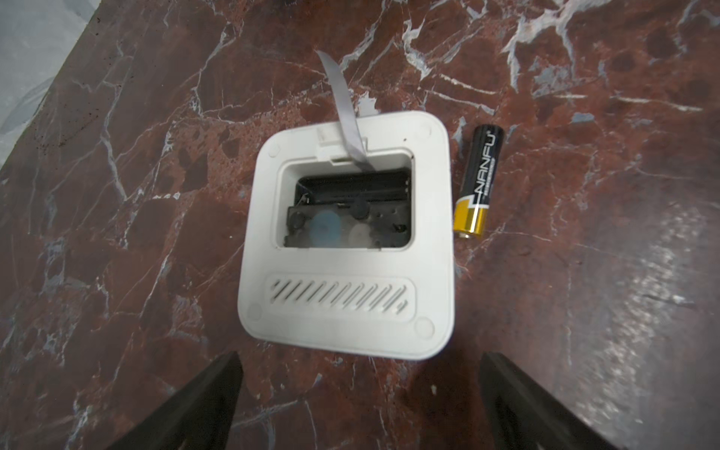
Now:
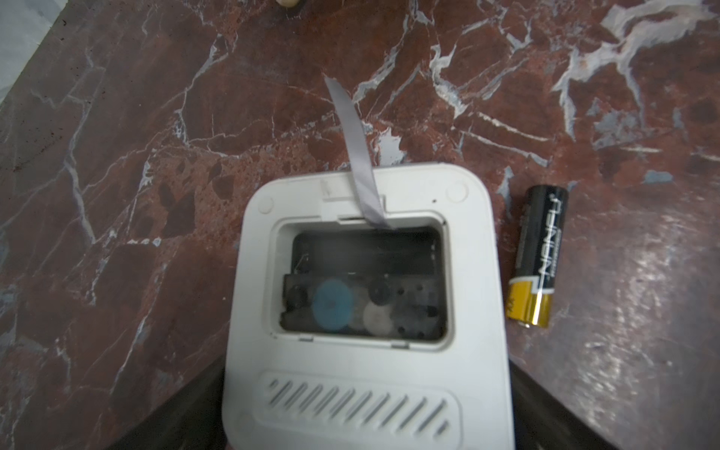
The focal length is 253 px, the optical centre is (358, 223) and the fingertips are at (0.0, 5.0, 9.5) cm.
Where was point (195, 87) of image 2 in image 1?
[208, 67]
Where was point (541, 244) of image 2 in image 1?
[478, 170]
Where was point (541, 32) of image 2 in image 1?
[495, 4]
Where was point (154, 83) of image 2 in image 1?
[174, 67]
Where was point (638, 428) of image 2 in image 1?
[551, 312]
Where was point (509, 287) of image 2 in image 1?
[456, 206]
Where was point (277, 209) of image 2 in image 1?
[283, 153]
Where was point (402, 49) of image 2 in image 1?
[380, 25]
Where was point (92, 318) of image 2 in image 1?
[125, 259]
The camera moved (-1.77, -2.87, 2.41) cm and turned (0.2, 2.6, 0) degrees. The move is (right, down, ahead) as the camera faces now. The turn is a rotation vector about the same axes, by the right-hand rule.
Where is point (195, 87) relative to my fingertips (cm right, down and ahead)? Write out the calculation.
Same point in image 1: (208, 67)
Lens distortion: small, but non-square pixels can throw off triangulation
Estimated depth ≈ 17.5 cm
Right of the camera ≈ -11.3 cm
Down from the camera ≈ -8.8 cm
Offset = (right, down, depth) − fingertips = (-11.3, -8.8, 17.5) − (0.0, 5.0, 9.5) = (-11.3, -13.8, 8.0) cm
Between the fingers? no
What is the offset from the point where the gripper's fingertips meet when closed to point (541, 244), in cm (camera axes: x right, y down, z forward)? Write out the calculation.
Same point in image 1: (478, 170)
Lens distortion: small
Without the rotation = (478, 170) rotated by (-0.2, -2.6, 0) degrees = (464, 172)
Shift in x = 464 − 541 = -77 px
Pixels from centre = 464 − 358 = 106 px
Depth = (focal length × move right − pixels from centre × move ahead) / shift = (253 × (-1.77) − 106 × 2.41) / (-77) = (-447.81 − 255.46) / (-77) = -703.27 / (-77) = 9.1 cm
Right of the camera = (x − centre x) × depth / focal length = (541 − 358) × 9.1 / 253 = 6.6 cm
Down from the camera = (y − centre y) × depth / focal length = (244 − 223) × 9.1 / 253 = 0.8 cm
Offset = (right, down, depth) − fingertips = (6.6, 0.8, 9.1) − (0.0, 5.0, 9.5) = (6.6, -4.2, -0.4) cm
Between the fingers? no
